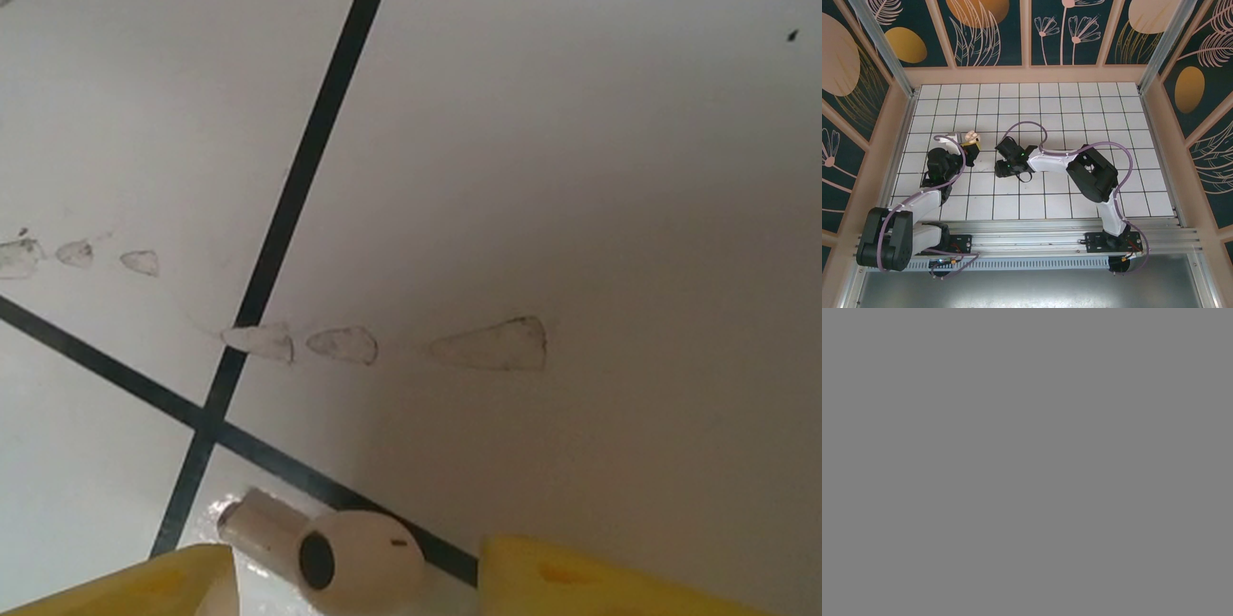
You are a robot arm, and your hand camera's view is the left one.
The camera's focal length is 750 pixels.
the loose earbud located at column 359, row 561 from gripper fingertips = 0.2 cm
